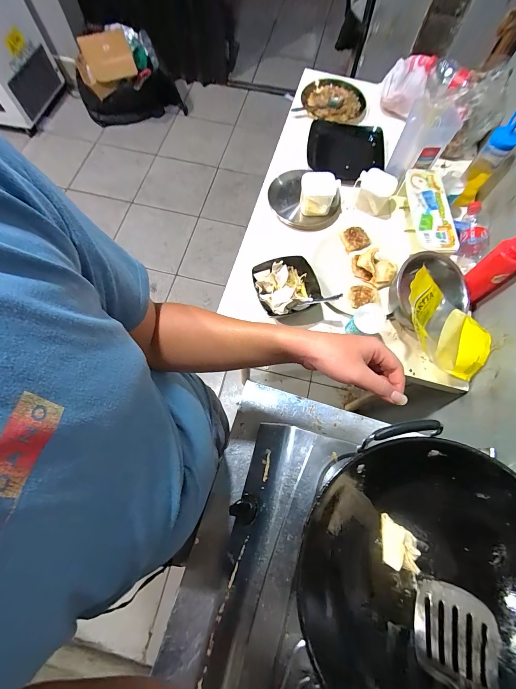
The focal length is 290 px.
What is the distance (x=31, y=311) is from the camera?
0.582 ft

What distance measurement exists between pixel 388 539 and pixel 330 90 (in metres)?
1.23

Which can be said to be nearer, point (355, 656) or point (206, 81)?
point (355, 656)

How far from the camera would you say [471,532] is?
14.24 inches

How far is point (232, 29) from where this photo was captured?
2038mm

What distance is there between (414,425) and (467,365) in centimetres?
39.0

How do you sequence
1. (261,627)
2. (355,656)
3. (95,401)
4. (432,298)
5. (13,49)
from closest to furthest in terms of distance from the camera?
(95,401) → (355,656) → (261,627) → (432,298) → (13,49)

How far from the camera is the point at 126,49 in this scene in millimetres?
1680

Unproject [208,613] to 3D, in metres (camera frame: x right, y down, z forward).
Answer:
(-0.083, 0.453, 0.472)

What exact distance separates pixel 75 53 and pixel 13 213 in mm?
2415

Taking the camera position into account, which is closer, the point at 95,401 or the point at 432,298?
the point at 95,401

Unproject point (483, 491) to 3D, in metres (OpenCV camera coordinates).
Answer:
(0.284, 0.186, 0.353)

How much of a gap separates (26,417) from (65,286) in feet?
0.30

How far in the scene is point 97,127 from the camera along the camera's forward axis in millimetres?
1986

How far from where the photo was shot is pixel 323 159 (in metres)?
0.86

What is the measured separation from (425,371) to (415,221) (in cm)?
37.4

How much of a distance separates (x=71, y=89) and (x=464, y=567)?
9.279 ft

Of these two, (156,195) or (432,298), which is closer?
(432,298)

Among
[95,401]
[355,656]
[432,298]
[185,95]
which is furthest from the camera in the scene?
[185,95]

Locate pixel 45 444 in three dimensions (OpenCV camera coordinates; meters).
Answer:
(-0.127, 0.061, 0.175)

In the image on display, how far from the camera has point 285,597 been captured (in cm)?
37.4

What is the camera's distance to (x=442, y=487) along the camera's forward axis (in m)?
0.37

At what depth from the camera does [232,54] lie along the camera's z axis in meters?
2.12
